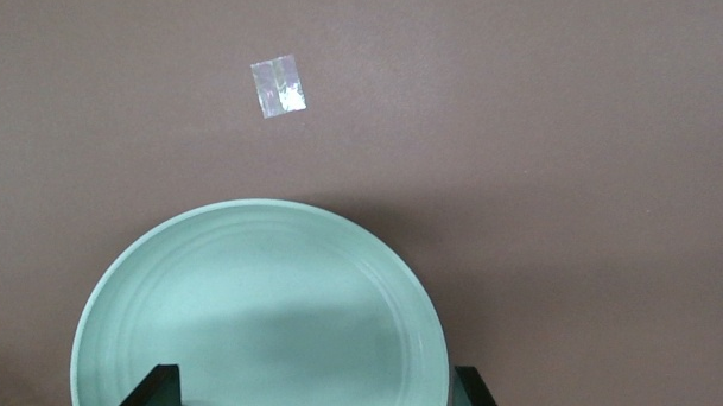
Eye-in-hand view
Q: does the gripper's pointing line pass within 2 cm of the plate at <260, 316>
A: no
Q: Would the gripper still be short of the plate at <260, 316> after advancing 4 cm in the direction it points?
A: yes
